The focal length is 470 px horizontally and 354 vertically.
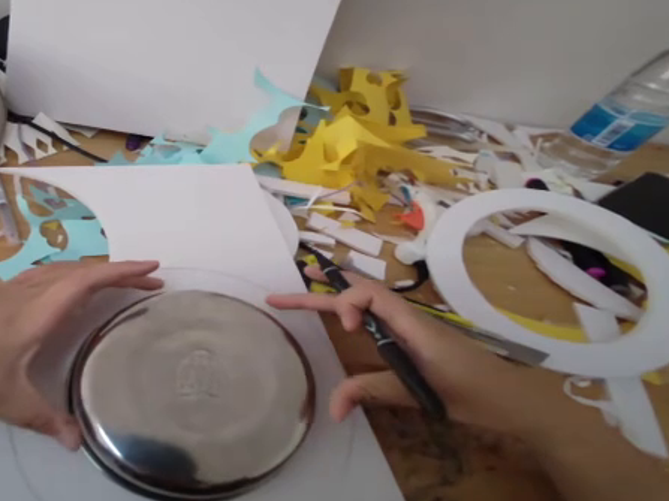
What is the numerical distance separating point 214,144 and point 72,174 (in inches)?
5.14

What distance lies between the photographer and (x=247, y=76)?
0.403 metres

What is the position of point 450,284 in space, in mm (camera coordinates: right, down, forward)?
(78, 30, 404)

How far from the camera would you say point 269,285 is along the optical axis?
34.2cm

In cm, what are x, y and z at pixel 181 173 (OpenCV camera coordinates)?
(-12.3, -8.2, 36.9)

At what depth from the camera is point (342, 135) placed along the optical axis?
428 millimetres

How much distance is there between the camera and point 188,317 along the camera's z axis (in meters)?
0.270

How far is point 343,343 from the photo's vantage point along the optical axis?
33.3cm

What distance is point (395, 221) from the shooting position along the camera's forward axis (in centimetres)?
46.4

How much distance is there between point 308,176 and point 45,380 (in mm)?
287

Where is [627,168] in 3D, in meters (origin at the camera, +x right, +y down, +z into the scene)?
(0.355, -0.149, 0.737)

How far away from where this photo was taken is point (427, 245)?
417 mm

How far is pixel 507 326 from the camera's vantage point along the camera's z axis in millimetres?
407

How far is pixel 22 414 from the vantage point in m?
0.197
